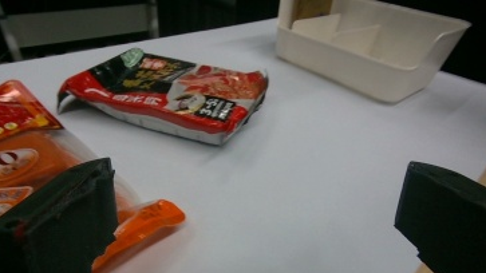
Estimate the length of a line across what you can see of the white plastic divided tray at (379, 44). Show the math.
Real size ~ 22.6 cm
Edge pixels: (278, 28), (440, 64)
Size in pixels = sqrt((440 - 278)**2 + (64 - 28)**2) = 166 px
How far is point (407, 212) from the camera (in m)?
0.086
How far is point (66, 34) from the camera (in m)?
1.535
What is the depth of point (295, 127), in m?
0.319
